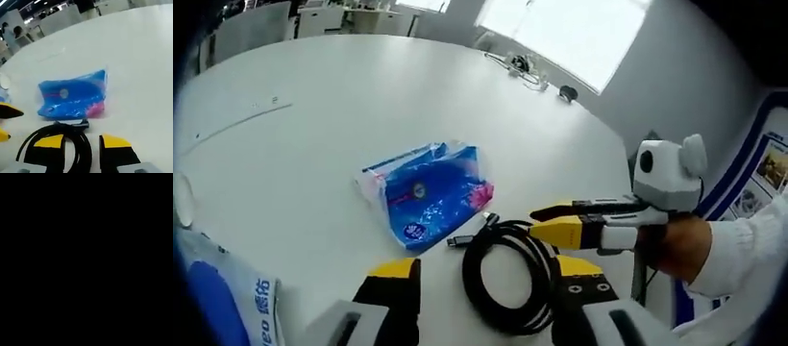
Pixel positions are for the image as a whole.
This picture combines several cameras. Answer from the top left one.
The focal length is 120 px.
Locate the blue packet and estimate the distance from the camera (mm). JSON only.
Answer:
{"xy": [76, 95], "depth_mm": 216}

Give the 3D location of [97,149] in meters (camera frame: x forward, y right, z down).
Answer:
(0.140, 0.015, 0.080)

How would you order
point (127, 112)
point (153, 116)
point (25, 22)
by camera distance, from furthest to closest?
point (25, 22) > point (127, 112) > point (153, 116)

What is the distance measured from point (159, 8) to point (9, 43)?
3.866 metres

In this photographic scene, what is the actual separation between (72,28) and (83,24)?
0.087 m

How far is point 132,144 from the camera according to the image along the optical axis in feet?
0.422

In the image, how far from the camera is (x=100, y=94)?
0.196 metres

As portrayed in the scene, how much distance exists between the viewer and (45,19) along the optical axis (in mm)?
1125

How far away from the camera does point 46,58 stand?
19.10 inches

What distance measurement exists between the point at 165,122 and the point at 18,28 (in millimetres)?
3100

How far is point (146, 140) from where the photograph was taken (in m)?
0.124

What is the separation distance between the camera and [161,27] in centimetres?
34.4

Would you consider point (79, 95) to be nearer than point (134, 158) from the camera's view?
No

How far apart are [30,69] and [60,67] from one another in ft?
0.603

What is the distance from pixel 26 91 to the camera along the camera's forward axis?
32.5 centimetres

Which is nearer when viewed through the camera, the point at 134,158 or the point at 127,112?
the point at 134,158

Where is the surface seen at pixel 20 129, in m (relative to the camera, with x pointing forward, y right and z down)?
(0.213, -0.133, 0.090)

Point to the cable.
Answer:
(84, 157)

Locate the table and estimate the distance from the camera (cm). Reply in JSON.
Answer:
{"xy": [141, 56], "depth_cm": 25.5}

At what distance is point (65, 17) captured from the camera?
3.601ft
